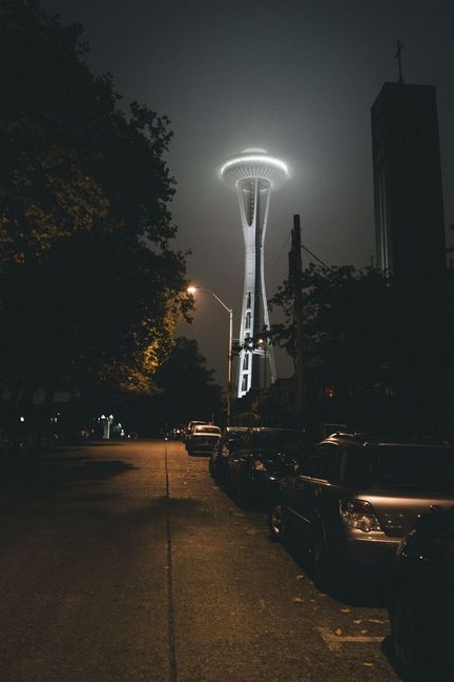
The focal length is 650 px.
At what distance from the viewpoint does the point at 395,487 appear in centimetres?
618

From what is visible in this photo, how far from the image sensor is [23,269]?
75.5ft

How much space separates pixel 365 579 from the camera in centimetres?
628

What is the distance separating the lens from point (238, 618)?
5798mm

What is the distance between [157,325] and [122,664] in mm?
23739

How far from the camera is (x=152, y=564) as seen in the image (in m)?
7.96

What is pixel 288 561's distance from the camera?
8.32 metres

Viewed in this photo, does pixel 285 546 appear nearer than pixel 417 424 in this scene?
Yes

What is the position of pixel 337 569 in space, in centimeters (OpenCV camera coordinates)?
(108, 222, 632)

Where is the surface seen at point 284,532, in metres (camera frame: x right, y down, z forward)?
(0.79, 2.64, 9.02)

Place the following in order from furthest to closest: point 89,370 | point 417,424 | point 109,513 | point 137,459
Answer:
1. point 89,370
2. point 137,459
3. point 417,424
4. point 109,513

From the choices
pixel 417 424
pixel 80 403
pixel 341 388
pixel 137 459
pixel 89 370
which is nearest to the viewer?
pixel 417 424

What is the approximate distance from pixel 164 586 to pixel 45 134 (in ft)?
35.1

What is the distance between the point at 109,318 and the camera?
86.2 ft

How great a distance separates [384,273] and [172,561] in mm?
12840

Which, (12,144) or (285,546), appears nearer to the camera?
(285,546)

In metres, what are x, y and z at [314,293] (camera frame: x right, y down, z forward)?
(2.56, -1.39, 19.01)

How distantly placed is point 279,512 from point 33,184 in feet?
30.2

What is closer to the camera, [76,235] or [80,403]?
[76,235]

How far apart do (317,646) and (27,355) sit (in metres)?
26.4

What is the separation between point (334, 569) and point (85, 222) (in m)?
11.0

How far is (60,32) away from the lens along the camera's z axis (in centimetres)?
1655

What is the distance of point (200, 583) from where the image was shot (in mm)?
7060
